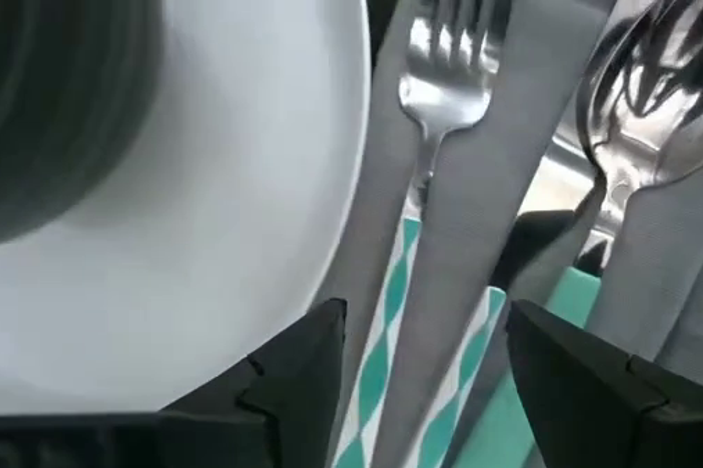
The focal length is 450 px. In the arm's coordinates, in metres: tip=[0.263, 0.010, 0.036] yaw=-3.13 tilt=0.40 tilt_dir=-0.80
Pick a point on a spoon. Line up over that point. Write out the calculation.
Spoon: at (659, 83)
Spot straight below the gripper: (459, 296)
Error right in the picture ≈ 0.055 m
Error up in the picture ≈ 0.062 m
Picture right, in the arm's axes = (cos(yaw), sin(yaw)) = (cos(-3.13), sin(-3.13)) = (-1.000, -0.012)
Picture up, in the arm's axes = (-sin(yaw), cos(yaw)) = (0.012, -1.000)
Move = error right · picture right + error up · picture up = 0.055 · (-1.000, -0.012) + 0.062 · (0.012, -1.000) = (-0.054, -0.063) m
New position = tip + move = (0.263, 0.010) + (-0.054, -0.063) = (0.209, -0.053) m
Distance to move = √((-0.054)² + (-0.063)²) = 0.083 m
Lined up before the move (within 0.02 m)? 0.083 ≥ 0.02, so no
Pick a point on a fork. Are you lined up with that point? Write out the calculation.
Fork: at (429, 112)
Spot straight below the gripper: (459, 296)
Error right in the picture ≈ -0.009 m
Error up in the picture ≈ 0.058 m
Picture right, in the arm's axes = (cos(yaw), sin(yaw)) = (cos(-3.13), sin(-3.13)) = (-1.000, -0.012)
Picture up, in the arm's axes = (-sin(yaw), cos(yaw)) = (0.012, -1.000)
Move = error right · picture right + error up · picture up = -0.009 · (-1.000, -0.012) + 0.058 · (0.012, -1.000) = (0.010, -0.058) m
New position = tip + move = (0.263, 0.010) + (0.010, -0.058) = (0.273, -0.048) m
Distance to move = √(0.010² + (-0.058)²) = 0.059 m
Lined up (within 0.02 m)? 0.059 ≥ 0.02, so no
